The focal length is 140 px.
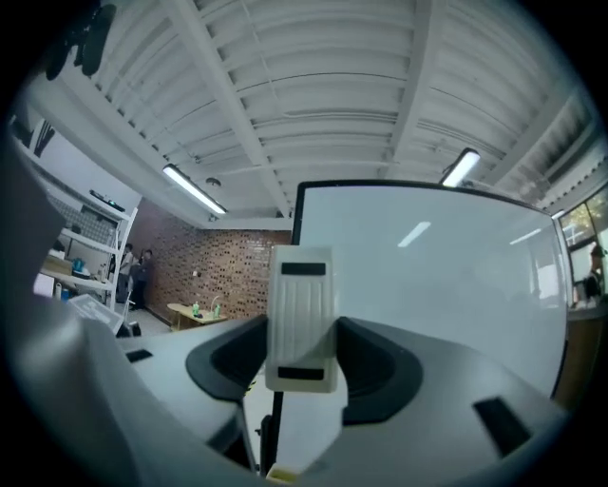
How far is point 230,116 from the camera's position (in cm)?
97.7

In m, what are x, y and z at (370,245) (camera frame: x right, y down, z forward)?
(0.148, 0.011, 0.286)

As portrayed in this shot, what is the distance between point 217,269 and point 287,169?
2.388 m

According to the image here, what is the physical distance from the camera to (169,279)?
2.906 meters

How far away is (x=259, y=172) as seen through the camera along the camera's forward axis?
166.9 cm

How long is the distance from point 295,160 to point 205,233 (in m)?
2.781

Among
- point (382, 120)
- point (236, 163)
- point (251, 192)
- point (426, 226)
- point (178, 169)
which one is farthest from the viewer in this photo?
point (251, 192)

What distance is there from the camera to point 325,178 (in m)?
1.953

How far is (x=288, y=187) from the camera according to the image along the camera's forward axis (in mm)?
2254

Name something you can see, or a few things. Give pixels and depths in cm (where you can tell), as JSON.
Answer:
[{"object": "white eraser", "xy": [302, 313], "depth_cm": 9.0}, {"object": "ceiling", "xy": [313, 96]}, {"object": "whiteboard", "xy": [446, 284]}]

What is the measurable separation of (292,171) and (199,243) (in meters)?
2.770

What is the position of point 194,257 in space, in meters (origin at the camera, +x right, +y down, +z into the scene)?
(-2.544, 0.395, 2.943)

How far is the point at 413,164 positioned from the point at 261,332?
2221 mm

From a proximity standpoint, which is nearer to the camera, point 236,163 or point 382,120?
point 382,120

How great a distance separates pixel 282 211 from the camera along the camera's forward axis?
259.6cm

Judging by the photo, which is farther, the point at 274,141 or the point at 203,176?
the point at 203,176

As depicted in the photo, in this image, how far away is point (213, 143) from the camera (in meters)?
1.424

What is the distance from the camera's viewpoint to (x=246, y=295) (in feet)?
8.011
